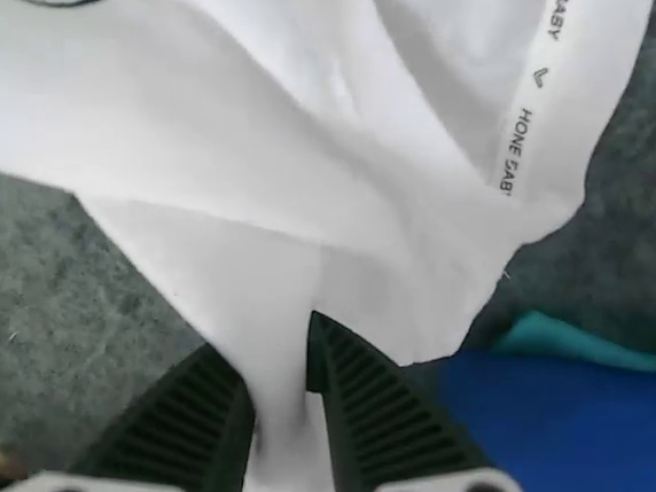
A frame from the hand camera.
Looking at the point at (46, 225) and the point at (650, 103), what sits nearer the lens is the point at (650, 103).
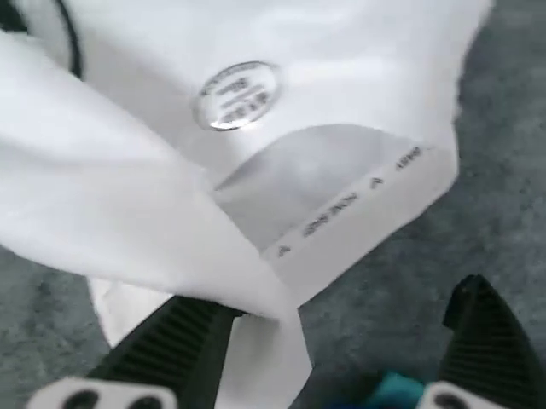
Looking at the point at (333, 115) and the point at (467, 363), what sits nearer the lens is the point at (467, 363).
